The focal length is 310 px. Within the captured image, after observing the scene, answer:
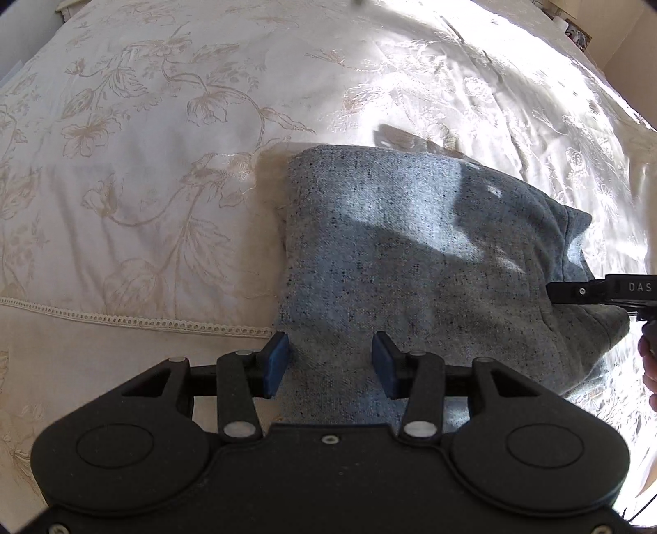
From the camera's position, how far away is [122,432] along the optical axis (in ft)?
0.16

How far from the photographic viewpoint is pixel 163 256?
189 mm

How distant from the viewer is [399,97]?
28.8 centimetres

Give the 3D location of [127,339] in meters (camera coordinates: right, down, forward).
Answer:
(-0.136, 0.048, 0.165)

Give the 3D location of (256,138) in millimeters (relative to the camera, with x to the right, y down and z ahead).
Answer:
(-64, -110, 237)

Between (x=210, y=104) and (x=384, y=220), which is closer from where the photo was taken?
(x=384, y=220)

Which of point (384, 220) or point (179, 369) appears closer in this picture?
point (179, 369)

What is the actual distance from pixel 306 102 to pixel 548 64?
745 millimetres

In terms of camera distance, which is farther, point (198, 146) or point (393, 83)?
point (393, 83)

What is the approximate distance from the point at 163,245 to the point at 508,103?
18.30 inches

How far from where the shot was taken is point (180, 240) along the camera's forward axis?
7.69 inches

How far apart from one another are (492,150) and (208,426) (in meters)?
0.37

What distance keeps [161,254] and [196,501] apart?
0.612 ft

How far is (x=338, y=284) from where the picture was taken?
0.16 metres

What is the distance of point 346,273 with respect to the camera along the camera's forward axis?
0.540 feet

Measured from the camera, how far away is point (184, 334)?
0.17 meters

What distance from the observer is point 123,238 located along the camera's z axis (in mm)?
187

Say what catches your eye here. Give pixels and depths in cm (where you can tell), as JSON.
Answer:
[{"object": "folded grey pants", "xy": [410, 255]}, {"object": "bed", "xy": [143, 185], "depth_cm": 20.4}]
